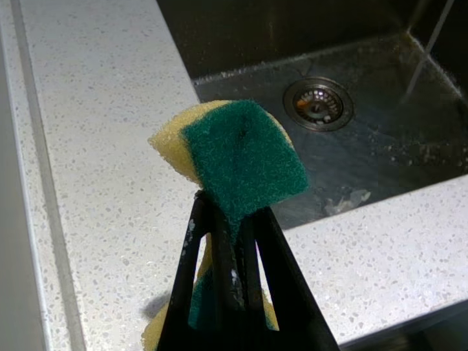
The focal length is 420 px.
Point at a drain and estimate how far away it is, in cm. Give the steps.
Pixel: (317, 98)
Endpoints: (284, 104), (352, 104)
Size in the image = 352 - 284 = 68 px
Real size ≈ 11.7 cm
Depth = focal length · real size / size in the image = 420 · 11.7 / 68 = 72.3 cm
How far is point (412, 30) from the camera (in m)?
0.775
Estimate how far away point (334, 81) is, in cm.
73.3
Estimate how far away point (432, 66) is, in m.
0.748
